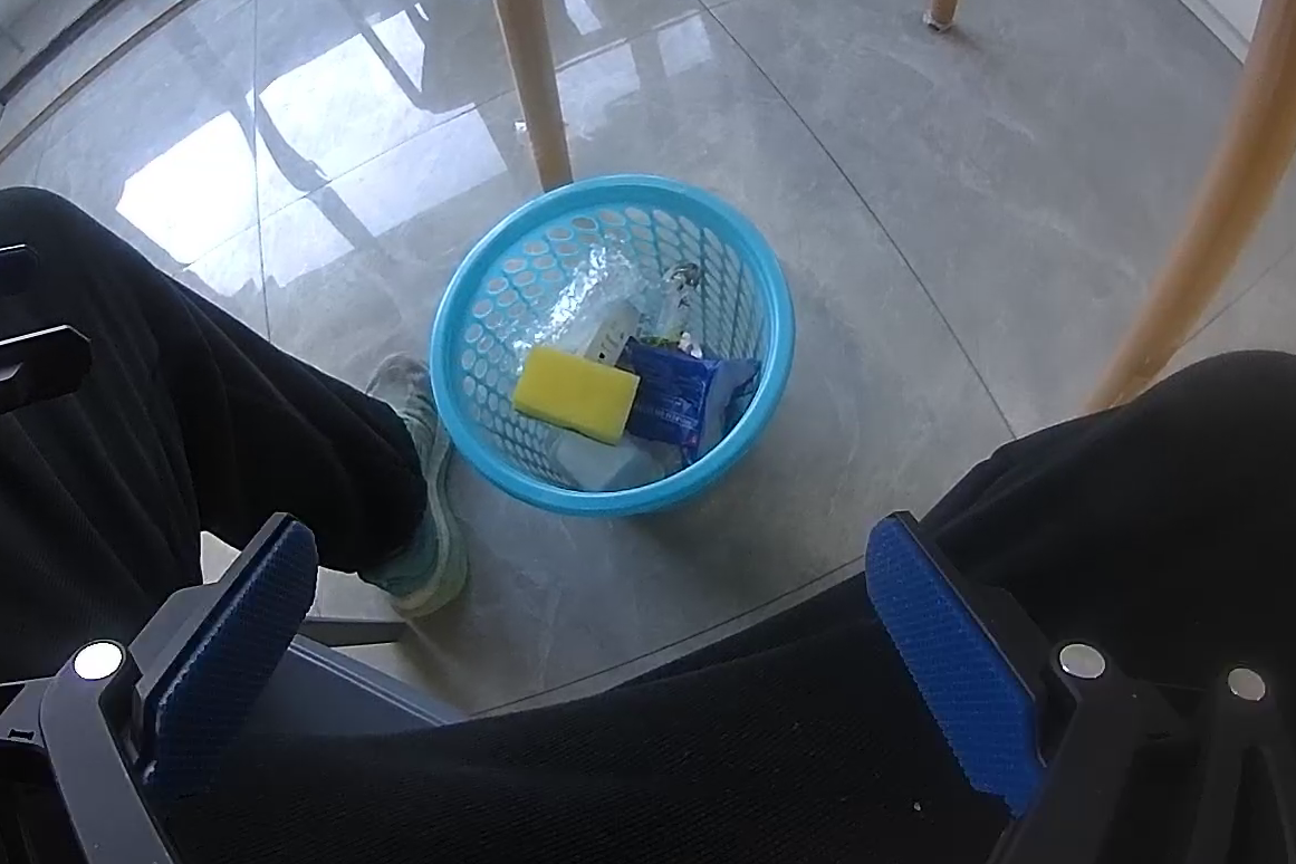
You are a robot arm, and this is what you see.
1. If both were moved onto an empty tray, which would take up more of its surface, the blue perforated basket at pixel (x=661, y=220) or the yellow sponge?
The blue perforated basket.
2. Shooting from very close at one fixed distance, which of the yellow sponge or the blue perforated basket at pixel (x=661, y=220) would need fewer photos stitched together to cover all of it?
The yellow sponge.
